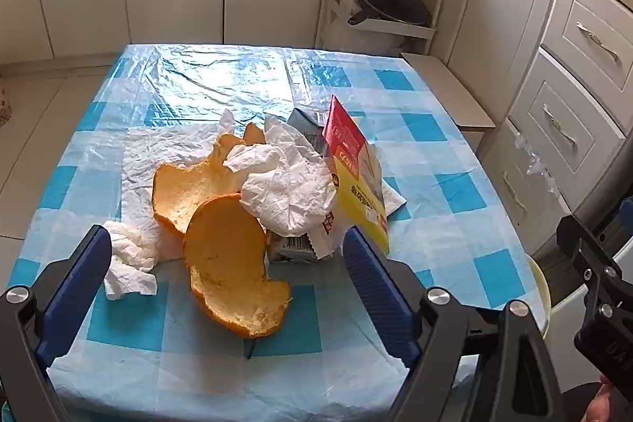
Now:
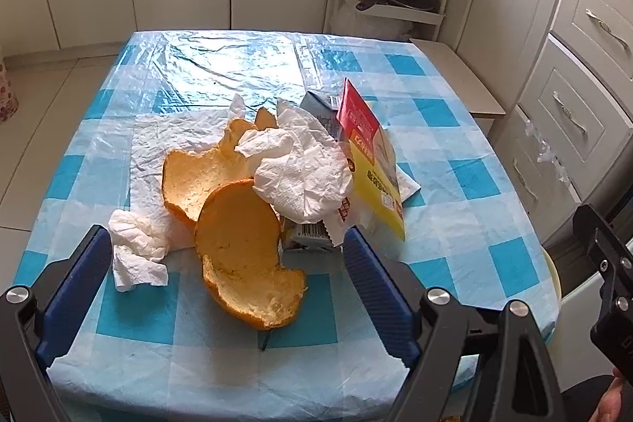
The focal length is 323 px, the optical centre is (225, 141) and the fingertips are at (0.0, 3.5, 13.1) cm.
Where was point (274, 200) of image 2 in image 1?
[260, 213]
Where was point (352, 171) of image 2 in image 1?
[336, 186]
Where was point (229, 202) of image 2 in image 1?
[217, 215]
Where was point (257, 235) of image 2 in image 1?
[243, 247]
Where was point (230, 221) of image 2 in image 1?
[217, 233]
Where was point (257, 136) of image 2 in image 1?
[245, 152]
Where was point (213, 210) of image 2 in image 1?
[201, 222]
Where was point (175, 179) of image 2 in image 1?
[165, 192]
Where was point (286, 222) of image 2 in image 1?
[272, 235]
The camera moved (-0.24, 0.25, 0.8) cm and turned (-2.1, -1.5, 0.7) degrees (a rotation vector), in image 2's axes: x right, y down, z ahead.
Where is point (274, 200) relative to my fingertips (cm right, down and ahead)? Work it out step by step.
In image 1: (260, 213)
Lens distortion: small
Without the rotation = (260, 213) rotated by (2.1, 1.5, -0.7) degrees = (269, 200)
Disparity in x = 269 - 274 = -5 px, too small to triangulate
Depth ≈ 20.2 cm
Right of the camera = (x - centre x) * depth / focal length = (274 - 225) * 20.2 / 323 = 3.1 cm
Down from the camera = (y - centre y) * depth / focal length = (200 - 141) * 20.2 / 323 = 3.7 cm
Offset = (right, down, depth) - fingertips = (3.1, 3.7, 20.2) - (0.0, 3.5, 13.1) = (3.1, 0.2, 7.1) cm
Would the fingertips close on that exact spot? no
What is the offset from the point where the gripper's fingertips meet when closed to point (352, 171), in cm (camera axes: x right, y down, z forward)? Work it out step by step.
In image 1: (336, 186)
Lens distortion: small
Without the rotation = (336, 186) rotated by (2.1, 1.5, -0.7) degrees = (346, 173)
Disparity in x = 346 - 352 = -6 px, too small to triangulate
Depth ≈ 20.6 cm
Right of the camera ≈ 8.6 cm
Down from the camera ≈ 2.0 cm
Offset = (right, down, depth) - fingertips = (8.6, 2.0, 20.6) - (0.0, 3.5, 13.1) = (8.6, -1.5, 7.5) cm
Would the fingertips close on that exact spot? no
